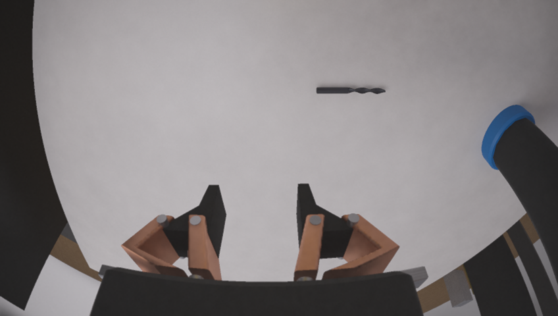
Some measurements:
closer to camera (the surface at (447, 268) vs the surface at (351, 25)) = surface at (351, 25)
range the surface at (447, 268) to the surface at (22, 203) (cm) = 103.0
farther-by the surface at (32, 265) vs the surface at (93, 31) (cm) = 23.0
lens-to-surface at (22, 203) distance (cm) = 34.8
closest to lens, the surface at (226, 27) or the surface at (305, 81) = surface at (226, 27)
